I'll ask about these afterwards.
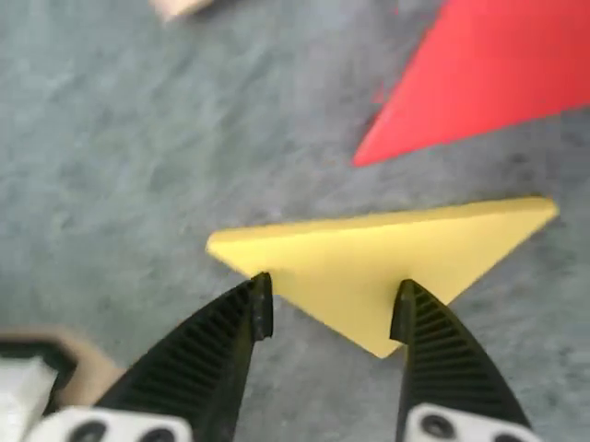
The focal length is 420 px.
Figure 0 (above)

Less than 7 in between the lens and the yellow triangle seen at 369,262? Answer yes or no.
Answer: yes
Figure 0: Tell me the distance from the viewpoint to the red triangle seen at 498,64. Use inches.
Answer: 3.9
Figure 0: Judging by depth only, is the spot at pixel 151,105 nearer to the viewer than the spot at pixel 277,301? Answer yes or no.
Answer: yes
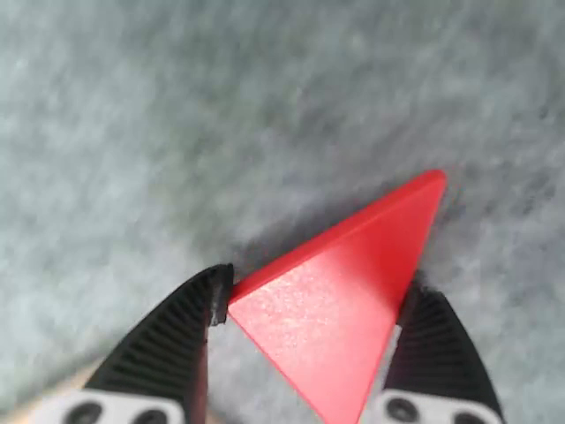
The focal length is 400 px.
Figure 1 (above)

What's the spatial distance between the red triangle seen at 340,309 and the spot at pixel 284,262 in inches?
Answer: 0.9
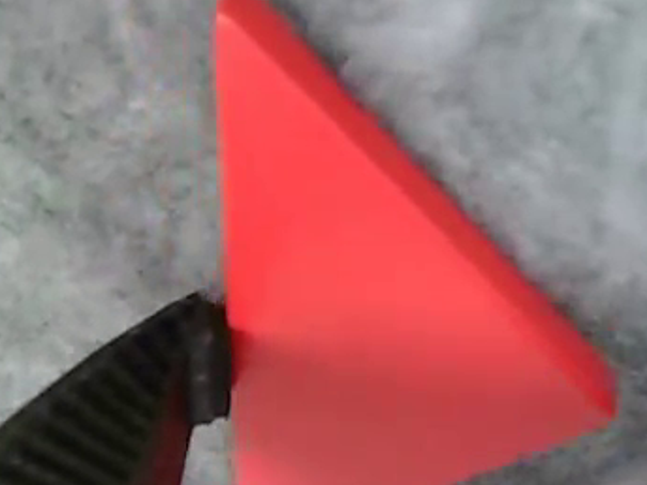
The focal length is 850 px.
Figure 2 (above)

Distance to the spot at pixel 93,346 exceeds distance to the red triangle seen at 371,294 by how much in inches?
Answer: 1.1
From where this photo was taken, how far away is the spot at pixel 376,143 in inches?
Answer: 4.2
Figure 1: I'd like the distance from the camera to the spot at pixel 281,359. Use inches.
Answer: 4.9
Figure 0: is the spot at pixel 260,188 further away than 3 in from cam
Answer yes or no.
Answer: yes
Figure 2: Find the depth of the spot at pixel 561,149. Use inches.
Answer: 4.3
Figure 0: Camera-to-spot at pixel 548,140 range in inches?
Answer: 4.4
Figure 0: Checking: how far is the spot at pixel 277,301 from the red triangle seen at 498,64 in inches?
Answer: 3.6
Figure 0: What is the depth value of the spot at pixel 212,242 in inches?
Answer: 4.9
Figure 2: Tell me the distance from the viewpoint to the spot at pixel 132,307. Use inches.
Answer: 5.3
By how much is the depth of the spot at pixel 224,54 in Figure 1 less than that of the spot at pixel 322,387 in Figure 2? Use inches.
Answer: 1.0
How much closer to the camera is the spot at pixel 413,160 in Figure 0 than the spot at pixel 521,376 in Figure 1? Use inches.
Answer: 1.2
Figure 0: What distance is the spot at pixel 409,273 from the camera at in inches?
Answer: 5.0
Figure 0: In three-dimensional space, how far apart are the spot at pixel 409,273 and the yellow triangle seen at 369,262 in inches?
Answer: 0.5
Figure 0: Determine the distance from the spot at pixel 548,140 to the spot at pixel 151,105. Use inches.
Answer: 4.1
